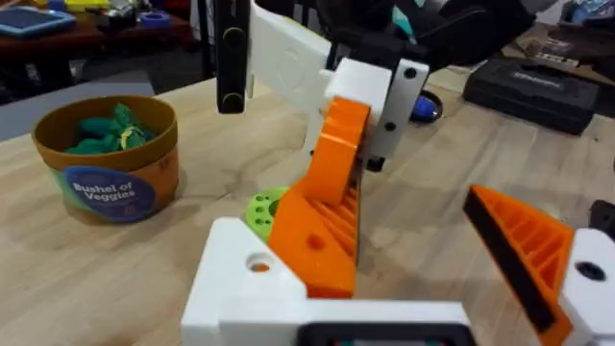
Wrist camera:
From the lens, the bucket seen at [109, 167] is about 32.1 centimetres away.
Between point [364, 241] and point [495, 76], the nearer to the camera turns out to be point [364, 241].
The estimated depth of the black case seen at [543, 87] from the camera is 67.2 centimetres.
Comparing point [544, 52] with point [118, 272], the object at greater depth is point [544, 52].
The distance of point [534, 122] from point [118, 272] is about 72.6 centimetres.
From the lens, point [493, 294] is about 34.3 centimetres away.
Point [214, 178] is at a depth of 45.8 centimetres.
